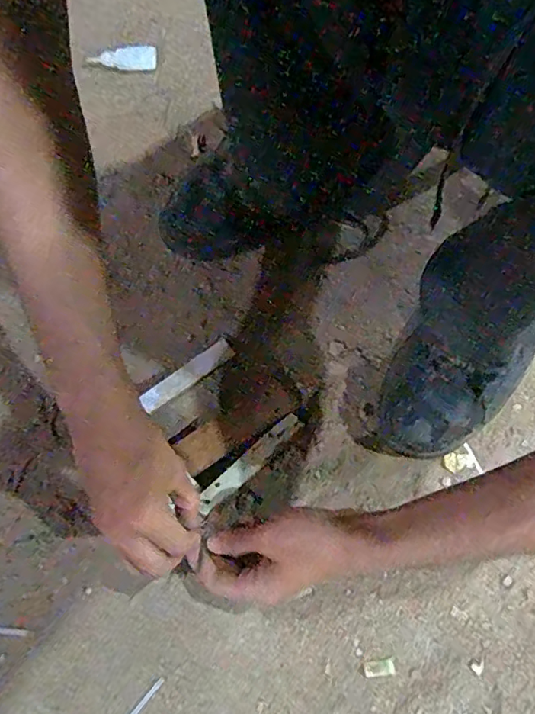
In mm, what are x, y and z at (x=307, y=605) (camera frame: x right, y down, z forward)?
(35, 217, 447)

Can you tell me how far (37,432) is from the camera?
19.03 inches

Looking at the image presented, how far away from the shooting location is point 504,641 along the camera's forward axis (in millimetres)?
440

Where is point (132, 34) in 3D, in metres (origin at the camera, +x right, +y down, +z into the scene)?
(-0.165, -0.392, 0.622)

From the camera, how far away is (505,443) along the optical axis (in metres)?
0.484

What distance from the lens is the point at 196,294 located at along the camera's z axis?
1.700 ft

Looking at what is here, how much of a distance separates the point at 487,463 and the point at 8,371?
0.470 meters

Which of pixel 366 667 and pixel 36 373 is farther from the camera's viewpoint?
pixel 36 373

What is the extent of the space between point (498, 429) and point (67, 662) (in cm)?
43.5

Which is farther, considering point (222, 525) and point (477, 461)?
point (477, 461)

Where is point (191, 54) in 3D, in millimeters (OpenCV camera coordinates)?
(-91, -361, 610)

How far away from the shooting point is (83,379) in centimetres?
49.8

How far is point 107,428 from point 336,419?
0.217 meters

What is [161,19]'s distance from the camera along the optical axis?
2.054 ft

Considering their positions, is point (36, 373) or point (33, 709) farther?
point (36, 373)

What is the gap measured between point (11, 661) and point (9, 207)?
1.416 feet

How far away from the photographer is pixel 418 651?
17.11 inches

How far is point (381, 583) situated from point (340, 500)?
0.078m

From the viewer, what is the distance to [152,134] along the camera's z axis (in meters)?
0.583

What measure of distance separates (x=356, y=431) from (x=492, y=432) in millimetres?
129

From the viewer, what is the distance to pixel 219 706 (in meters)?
0.421
